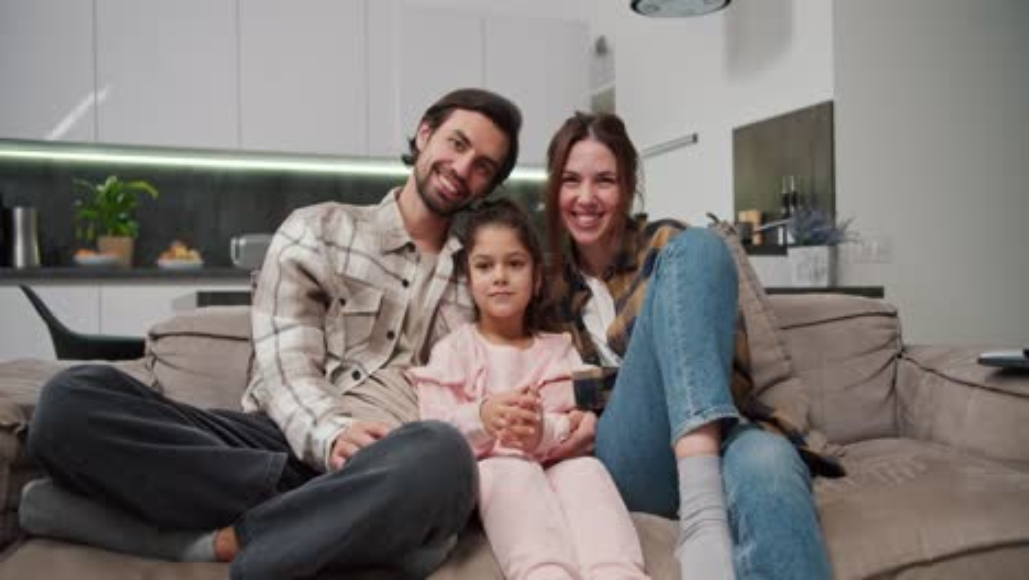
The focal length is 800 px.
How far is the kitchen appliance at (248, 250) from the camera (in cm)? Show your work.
Endpoints: (229, 244), (270, 244)
Actual size ≈ 16.4 cm
Size in pixels = 270 - 229 = 41 px
Distance from the camera = focal length · actual size / size in pixels = 800 · 16.4 / 41 = 320.0 cm
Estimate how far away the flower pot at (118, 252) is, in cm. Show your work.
Endpoints: (96, 245), (134, 245)
Actual size ≈ 17.7 cm
Size in pixels = 134 - 96 = 38 px
Distance from the camera = focal length · actual size / size in pixels = 800 · 17.7 / 38 = 372.6 cm
